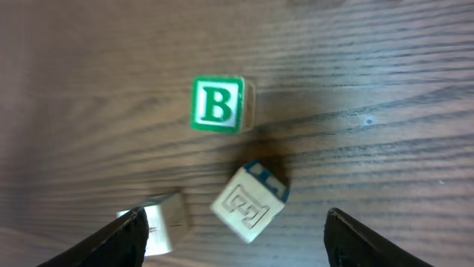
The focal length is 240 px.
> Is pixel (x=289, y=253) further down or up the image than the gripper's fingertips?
down
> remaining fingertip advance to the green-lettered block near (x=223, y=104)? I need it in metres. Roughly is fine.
0.05
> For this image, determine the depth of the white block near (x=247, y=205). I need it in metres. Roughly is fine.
0.13
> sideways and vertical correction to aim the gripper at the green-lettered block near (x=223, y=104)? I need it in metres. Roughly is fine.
left 0.01, up 0.03
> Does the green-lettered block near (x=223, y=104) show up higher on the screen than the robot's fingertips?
yes
